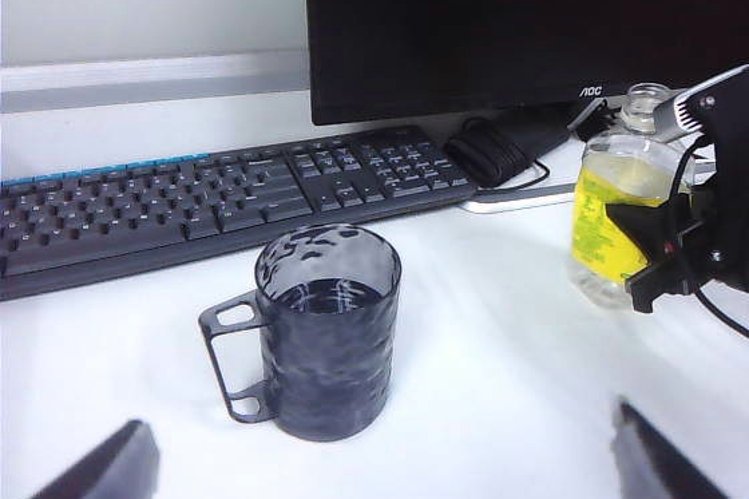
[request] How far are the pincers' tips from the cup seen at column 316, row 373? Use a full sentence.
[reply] Measured at the fingertips, my distance to the cup seen at column 316, row 373 is 228 millimetres.
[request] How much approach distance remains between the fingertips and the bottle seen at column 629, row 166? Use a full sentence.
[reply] In the gripper's forward direction, the gap from the tips to the bottle seen at column 629, row 166 measures 302 millimetres.
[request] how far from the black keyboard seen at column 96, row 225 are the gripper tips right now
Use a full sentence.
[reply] The distance separating the black keyboard seen at column 96, row 225 from the fingertips is 430 millimetres.
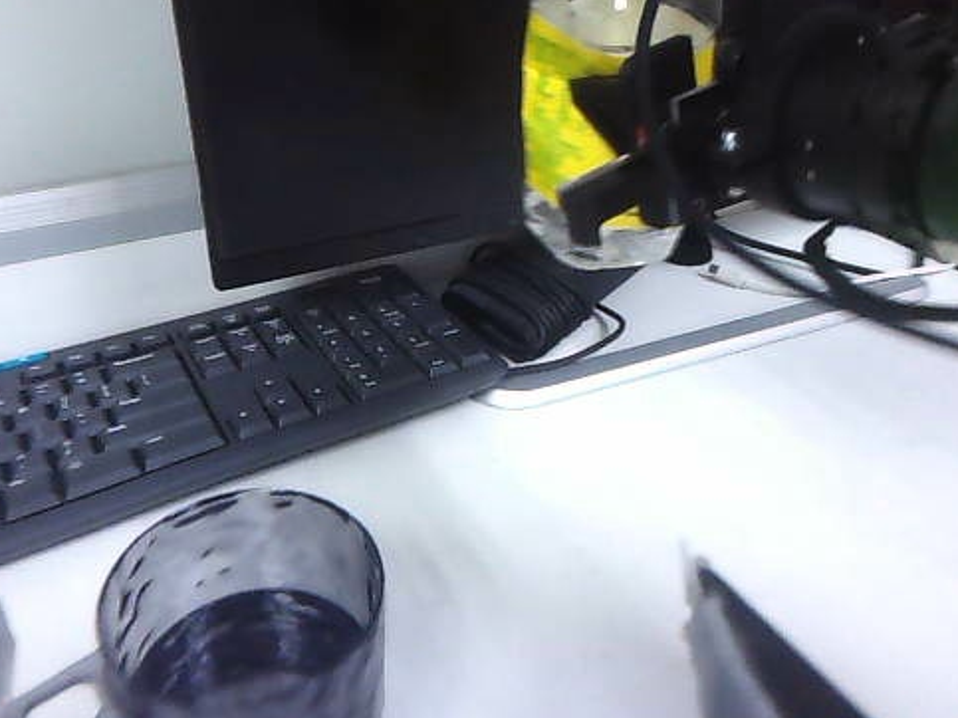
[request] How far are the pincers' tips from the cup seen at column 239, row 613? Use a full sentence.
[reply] Measured at the fingertips, my distance to the cup seen at column 239, row 613 is 215 millimetres.
